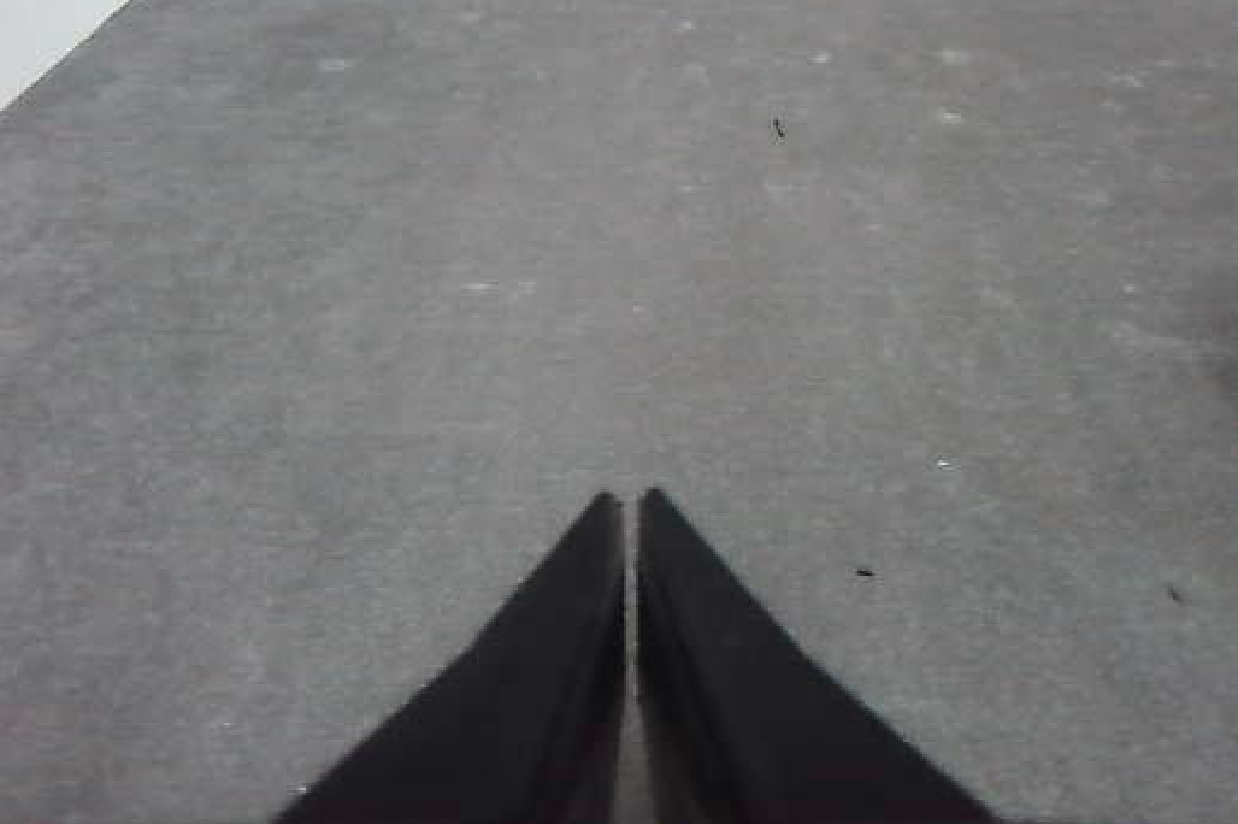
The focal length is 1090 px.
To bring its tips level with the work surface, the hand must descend 11.5 centimetres.
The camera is 20.8 centimetres above the work surface.
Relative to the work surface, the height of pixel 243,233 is 0.0 centimetres.
